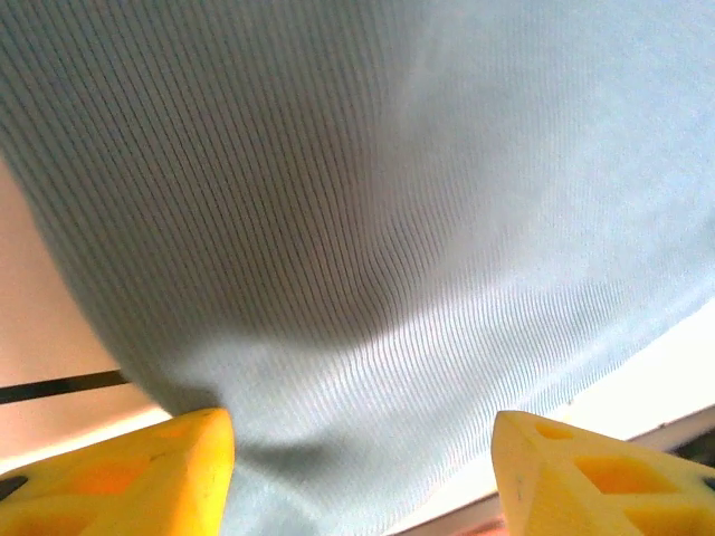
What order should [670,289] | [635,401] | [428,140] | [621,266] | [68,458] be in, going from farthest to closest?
[635,401] → [670,289] → [621,266] → [428,140] → [68,458]

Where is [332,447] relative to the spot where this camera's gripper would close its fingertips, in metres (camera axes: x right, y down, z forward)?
(-0.008, 0.017, 0.033)

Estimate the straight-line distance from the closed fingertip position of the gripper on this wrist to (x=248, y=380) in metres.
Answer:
0.03

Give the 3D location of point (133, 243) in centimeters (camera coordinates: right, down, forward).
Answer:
(-4.0, -0.5, 7.9)

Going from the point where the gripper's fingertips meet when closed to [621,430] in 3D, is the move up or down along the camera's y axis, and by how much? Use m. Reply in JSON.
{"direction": "down", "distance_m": 0.050}

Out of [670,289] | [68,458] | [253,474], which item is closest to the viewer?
[68,458]

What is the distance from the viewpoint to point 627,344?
0.18 m

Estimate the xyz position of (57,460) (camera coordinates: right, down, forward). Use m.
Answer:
(-0.047, 0.030, 0.068)

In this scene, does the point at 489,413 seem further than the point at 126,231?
Yes

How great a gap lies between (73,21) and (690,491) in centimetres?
10.9

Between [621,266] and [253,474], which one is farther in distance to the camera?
[621,266]

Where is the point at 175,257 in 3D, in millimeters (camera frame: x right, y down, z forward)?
(-34, -3, 84)

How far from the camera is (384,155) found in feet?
0.31

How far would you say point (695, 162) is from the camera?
0.471 ft

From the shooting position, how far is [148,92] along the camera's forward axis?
71 millimetres

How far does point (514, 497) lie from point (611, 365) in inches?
5.12

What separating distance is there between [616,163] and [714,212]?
6.4 cm

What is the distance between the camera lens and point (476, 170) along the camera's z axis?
0.11 metres

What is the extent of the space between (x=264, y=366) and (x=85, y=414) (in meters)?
0.04

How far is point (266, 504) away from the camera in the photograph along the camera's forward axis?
0.13 metres

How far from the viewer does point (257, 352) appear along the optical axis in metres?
0.10

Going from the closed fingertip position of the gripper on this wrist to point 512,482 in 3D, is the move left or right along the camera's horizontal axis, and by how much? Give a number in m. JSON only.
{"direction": "right", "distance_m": 0.029}

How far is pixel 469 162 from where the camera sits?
0.344ft

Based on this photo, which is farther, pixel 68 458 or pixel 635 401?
pixel 635 401

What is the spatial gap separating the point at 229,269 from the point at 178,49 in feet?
0.13

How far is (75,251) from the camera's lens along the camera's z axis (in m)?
0.08

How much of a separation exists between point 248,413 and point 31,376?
4.4cm
